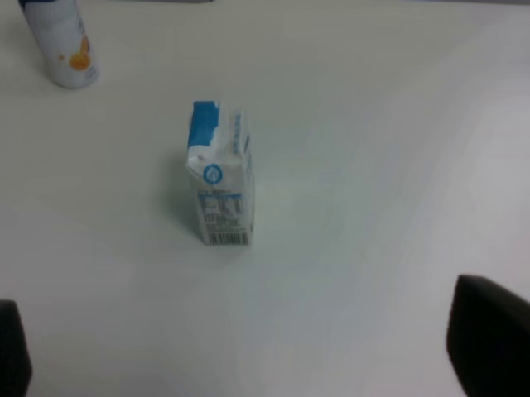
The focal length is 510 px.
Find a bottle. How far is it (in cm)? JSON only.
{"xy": [54, 20], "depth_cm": 44.2}
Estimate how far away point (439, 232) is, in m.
0.422
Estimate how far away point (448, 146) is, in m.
0.472
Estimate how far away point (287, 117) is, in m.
0.496
